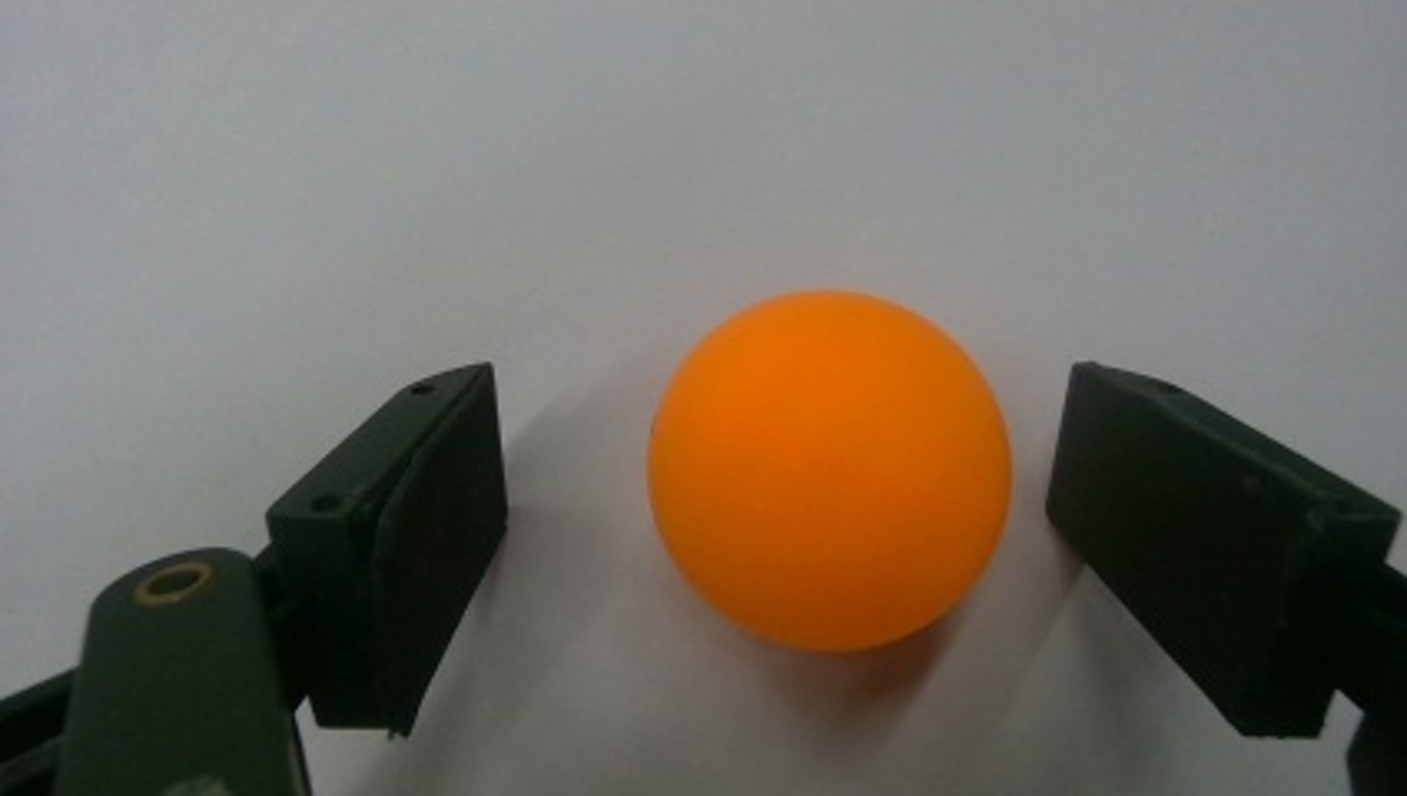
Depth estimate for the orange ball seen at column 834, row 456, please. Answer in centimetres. The depth is 6.8 centimetres.
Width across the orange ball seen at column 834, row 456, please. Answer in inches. 1.5 inches
